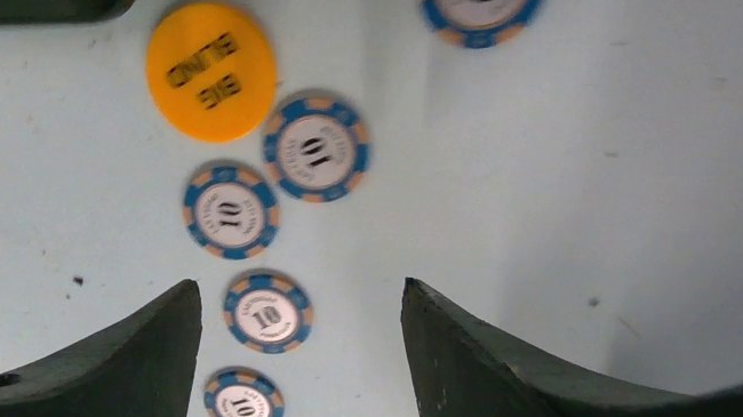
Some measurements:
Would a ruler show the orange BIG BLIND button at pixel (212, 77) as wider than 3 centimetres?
Yes.
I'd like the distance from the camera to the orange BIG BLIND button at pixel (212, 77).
7.0 inches.
